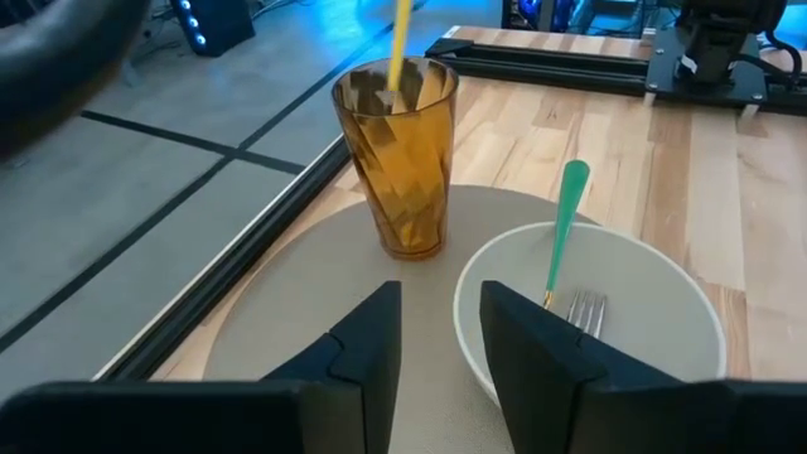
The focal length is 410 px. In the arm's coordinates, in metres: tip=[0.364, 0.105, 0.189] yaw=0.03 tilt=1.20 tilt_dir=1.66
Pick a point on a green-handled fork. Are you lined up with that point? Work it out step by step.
Green-handled fork: pixel (564, 227)
Going straight down, the gripper lands: below the picture
Error right in the picture ≈ 0.087 m
Error up in the picture ≈ 0.153 m
Picture right, in the arm's axes = (cos(yaw), sin(yaw)) = (cos(0.03), sin(0.03)) = (1.000, 0.030)
Picture up, in the arm's axes = (-sin(yaw), cos(yaw)) = (-0.030, 1.000)
Move = error right × picture right + error up × picture up = 0.087 × (1.000, 0.030) + 0.153 × (-0.030, 1.000) = (0.082, 0.156) m
Target = tip + move = (0.364, 0.105) + (0.082, 0.156) = (0.446, 0.261) m
Distance to move = √(0.082² + 0.156²) = 0.176 m
Lined up (within 0.02 m)? 0.176 ≥ 0.02, so no
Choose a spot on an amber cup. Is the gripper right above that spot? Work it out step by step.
Amber cup: pixel (397, 159)
Going straight down, the gripper lands: below the picture
Error right in the picture ≈ -0.026 m
Error up in the picture ≈ 0.181 m
Picture right, in the arm's axes = (cos(yaw), sin(yaw)) = (cos(0.03), sin(0.03)) = (1.000, 0.030)
Picture up, in the arm's axes = (-sin(yaw), cos(yaw)) = (-0.030, 1.000)
Move = error right × picture right + error up × picture up = -0.026 × (1.000, 0.030) + 0.181 × (-0.030, 1.000) = (-0.031, 0.180) m
Target = tip + move = (0.364, 0.105) + (-0.031, 0.180) = (0.333, 0.285) m
Distance to move = √((-0.031)² + 0.180²) = 0.183 m
Lined up (within 0.02 m)? 0.183 ≥ 0.02, so no
